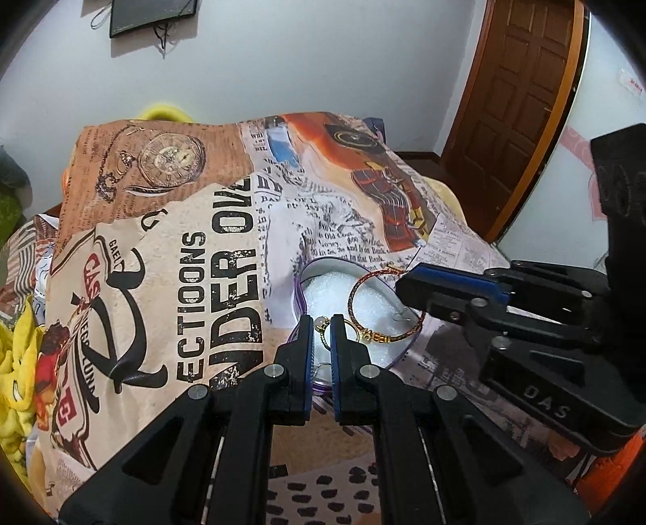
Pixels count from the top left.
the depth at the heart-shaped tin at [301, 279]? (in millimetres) I'd estimate 188mm.
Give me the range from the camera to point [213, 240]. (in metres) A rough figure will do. I'd estimate 0.21m.
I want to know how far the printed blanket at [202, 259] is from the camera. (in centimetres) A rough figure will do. About 20cm from the camera.
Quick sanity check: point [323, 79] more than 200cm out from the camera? Nope.
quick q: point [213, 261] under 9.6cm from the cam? Nope.
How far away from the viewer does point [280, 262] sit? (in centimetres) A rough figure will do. I'd estimate 21cm.
